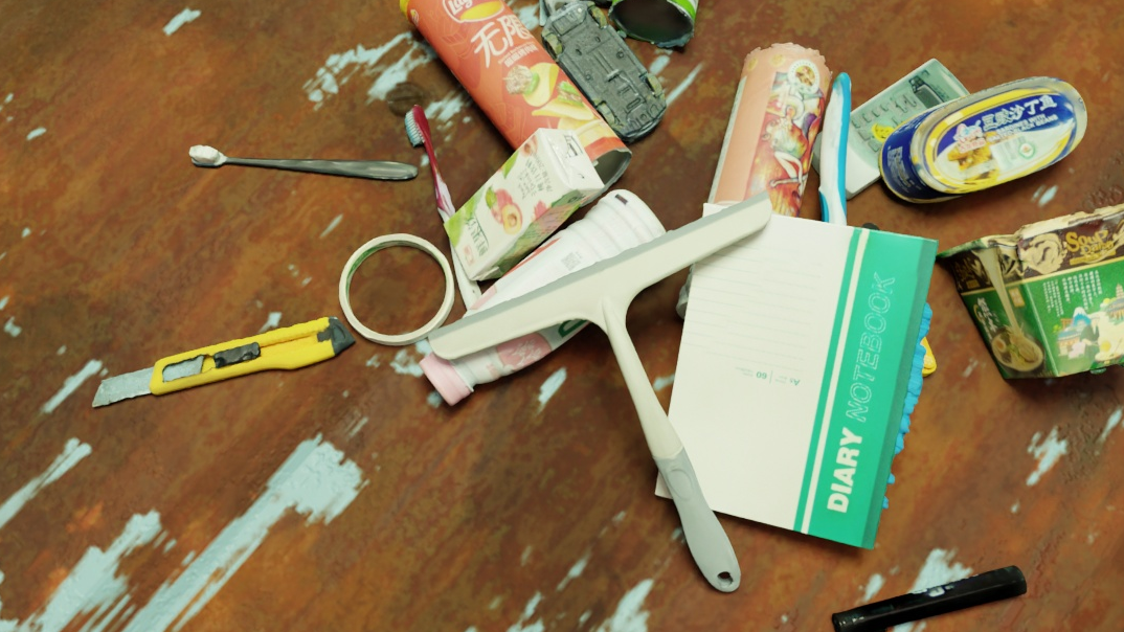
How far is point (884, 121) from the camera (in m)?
0.747
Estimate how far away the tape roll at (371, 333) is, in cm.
72.5
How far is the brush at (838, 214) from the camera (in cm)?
68.6
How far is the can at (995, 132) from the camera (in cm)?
72.4
